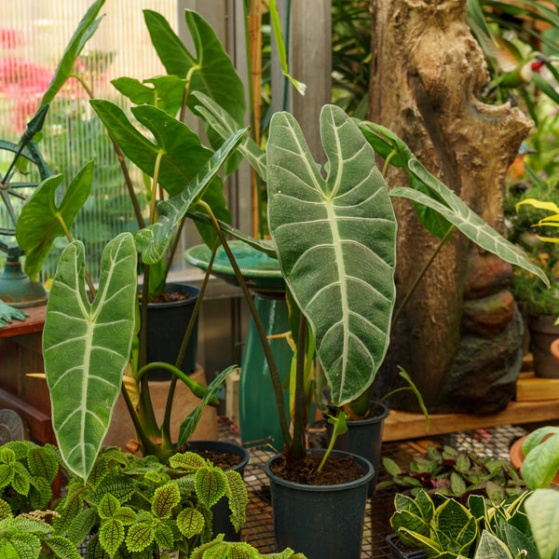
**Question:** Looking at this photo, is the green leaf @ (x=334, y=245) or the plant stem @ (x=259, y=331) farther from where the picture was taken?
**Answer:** plant stem

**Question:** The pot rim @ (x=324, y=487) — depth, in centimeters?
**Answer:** 157.8

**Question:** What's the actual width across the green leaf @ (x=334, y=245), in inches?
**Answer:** 5.7

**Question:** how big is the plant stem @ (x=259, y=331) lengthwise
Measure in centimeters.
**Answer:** 38.9

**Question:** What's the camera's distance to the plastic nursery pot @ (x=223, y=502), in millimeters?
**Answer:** 1674

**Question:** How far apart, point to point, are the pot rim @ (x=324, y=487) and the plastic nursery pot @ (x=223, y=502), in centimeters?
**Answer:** 18.1

